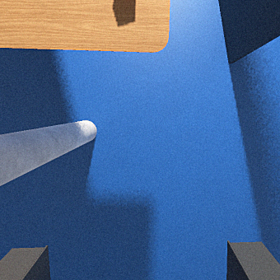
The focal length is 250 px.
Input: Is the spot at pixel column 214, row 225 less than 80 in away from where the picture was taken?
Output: yes
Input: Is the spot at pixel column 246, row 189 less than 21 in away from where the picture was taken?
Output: no
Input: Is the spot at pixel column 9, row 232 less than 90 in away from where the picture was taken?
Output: yes
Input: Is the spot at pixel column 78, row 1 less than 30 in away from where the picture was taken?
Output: yes
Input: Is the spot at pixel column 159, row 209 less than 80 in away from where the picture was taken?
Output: yes
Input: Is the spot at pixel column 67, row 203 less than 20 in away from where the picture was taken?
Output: no
